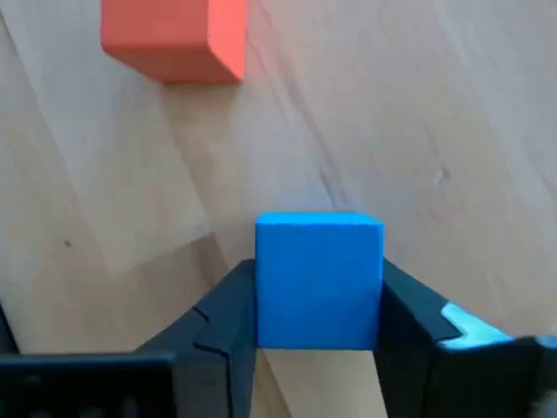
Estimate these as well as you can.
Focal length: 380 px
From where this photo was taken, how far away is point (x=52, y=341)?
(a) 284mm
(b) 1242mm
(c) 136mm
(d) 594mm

(c) 136mm

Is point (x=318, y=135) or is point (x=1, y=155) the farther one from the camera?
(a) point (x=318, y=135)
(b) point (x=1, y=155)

(b) point (x=1, y=155)

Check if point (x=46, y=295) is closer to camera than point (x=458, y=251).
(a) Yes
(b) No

(b) No

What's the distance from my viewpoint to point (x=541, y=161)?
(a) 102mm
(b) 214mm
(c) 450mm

(a) 102mm

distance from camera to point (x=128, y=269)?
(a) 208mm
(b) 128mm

(b) 128mm

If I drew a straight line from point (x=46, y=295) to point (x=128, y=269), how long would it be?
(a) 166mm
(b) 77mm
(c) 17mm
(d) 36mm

(d) 36mm

